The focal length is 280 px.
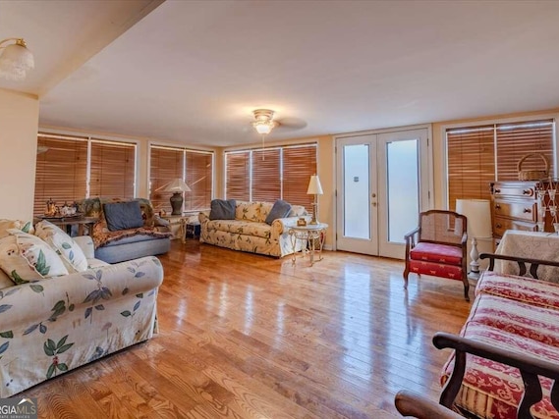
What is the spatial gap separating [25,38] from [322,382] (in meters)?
3.06

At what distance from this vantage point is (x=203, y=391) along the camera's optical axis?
159 centimetres

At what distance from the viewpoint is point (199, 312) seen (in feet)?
8.56

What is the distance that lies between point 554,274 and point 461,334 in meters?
1.46

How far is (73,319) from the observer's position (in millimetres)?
1748

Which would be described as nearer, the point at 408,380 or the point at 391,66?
the point at 408,380

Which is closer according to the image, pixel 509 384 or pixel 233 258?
pixel 509 384

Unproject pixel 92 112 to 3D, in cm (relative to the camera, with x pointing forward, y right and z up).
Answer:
(384, -249, 130)

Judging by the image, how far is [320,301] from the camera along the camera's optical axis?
2850 millimetres

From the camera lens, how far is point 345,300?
2.87 meters

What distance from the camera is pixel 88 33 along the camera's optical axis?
1.99 m

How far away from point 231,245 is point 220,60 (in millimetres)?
3623

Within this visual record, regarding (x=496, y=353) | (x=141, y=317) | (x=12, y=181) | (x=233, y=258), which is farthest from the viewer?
(x=233, y=258)

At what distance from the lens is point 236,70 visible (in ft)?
7.86

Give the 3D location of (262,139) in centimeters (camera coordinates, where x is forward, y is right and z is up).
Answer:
(574, -33, 142)

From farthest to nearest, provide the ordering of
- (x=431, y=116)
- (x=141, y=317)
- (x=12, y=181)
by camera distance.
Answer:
(x=431, y=116), (x=12, y=181), (x=141, y=317)

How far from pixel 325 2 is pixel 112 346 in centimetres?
250

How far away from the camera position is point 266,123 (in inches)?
146

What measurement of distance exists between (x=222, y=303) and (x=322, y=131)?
3386mm

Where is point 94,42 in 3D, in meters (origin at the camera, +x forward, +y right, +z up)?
(2.06, -1.32, 1.20)

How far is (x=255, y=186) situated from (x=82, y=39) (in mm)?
4544

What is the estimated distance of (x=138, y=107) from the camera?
3593 mm

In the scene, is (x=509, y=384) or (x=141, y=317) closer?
(x=509, y=384)
